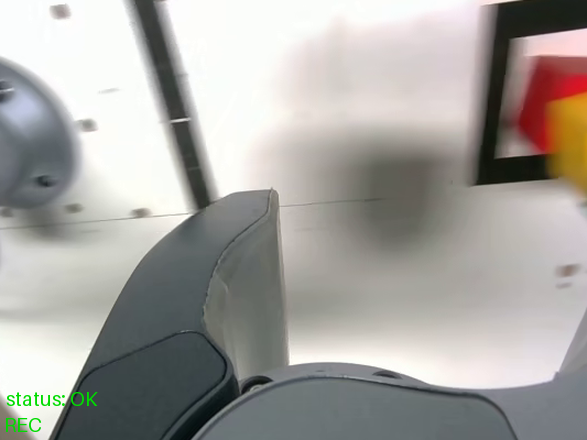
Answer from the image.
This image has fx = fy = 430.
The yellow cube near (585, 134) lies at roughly 19.1 cm from the camera.
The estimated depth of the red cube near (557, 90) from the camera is 21.2 cm.
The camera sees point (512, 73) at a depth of 24.8 cm.
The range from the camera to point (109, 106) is 26.7 cm.
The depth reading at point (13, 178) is 26.0 cm.
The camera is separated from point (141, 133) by 27.6 cm.
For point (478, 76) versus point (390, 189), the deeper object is point (390, 189).
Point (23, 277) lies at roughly 35.1 cm from the camera.
